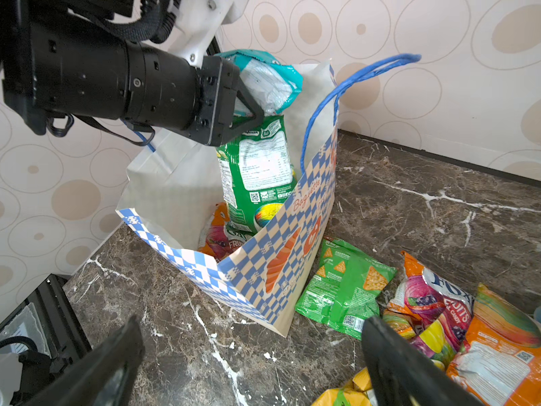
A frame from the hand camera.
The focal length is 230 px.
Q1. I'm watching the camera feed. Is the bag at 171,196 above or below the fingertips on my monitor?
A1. Above.

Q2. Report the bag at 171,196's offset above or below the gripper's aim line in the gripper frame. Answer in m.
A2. Down 0.062 metres.

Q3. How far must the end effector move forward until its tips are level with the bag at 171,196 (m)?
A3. About 0.247 metres.

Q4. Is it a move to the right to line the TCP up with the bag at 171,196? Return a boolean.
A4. False

